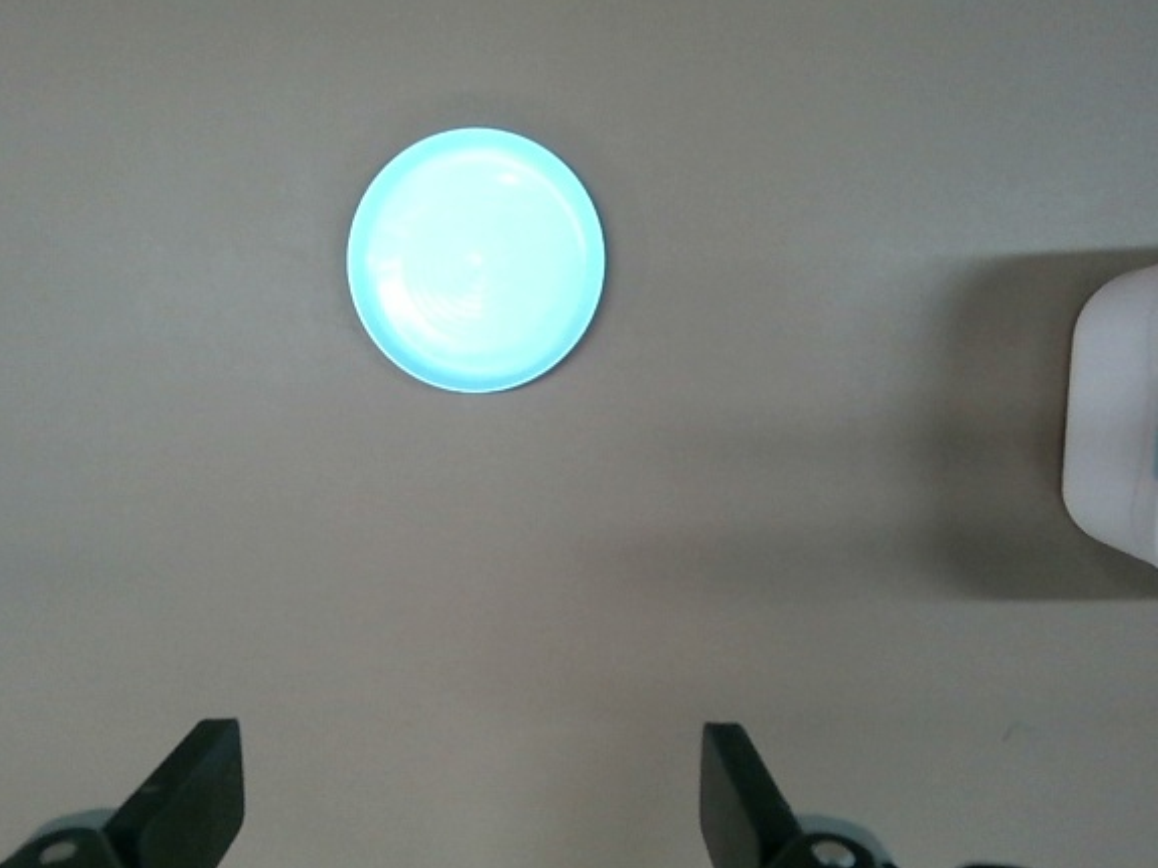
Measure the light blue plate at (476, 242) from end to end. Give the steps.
Physical span: about 18.5 cm
Edge pixels: (476, 129), (476, 391)
Span in pixels = 391 - 129 = 262 px
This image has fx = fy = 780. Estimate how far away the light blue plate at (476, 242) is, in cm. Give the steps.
Distance = focal length * physical span / span in pixels = 780 * 18.5 / 262 = 55.1 cm
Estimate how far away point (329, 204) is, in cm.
57.7
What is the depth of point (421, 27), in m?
0.555
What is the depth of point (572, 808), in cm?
63.9
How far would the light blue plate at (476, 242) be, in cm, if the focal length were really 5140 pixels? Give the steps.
Distance = focal length * physical span / span in pixels = 5140 * 18.5 / 262 = 362.9 cm
